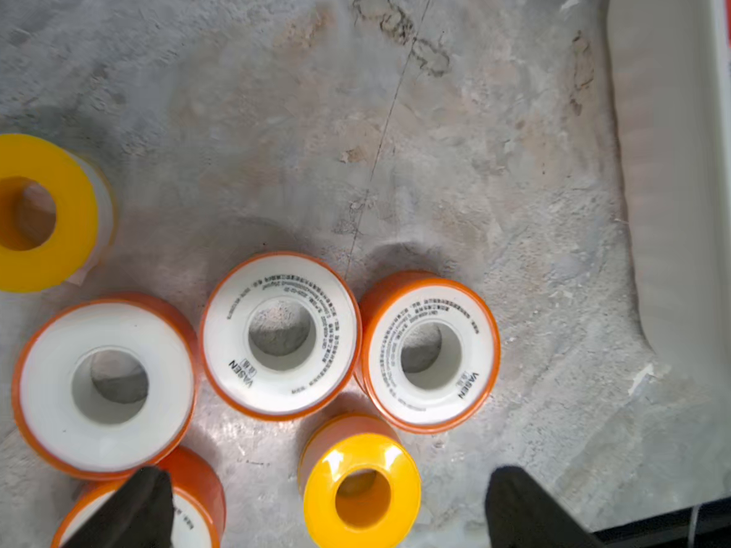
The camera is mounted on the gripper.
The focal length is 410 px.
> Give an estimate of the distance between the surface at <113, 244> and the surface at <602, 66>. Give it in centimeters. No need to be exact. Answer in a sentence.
As the crow flies, the surface at <113, 244> to the surface at <602, 66> is 28 cm.
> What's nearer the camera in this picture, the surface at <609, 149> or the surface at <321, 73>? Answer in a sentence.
Depth-wise, of the surface at <609, 149> and the surface at <321, 73>, the nearer is the surface at <321, 73>.
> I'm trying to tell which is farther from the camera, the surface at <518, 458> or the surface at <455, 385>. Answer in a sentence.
From the camera's viewpoint, the farther of the surface at <518, 458> and the surface at <455, 385> is the surface at <518, 458>.
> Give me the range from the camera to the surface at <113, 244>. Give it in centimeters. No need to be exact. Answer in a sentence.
The image puts the surface at <113, 244> at a depth of 19 cm.
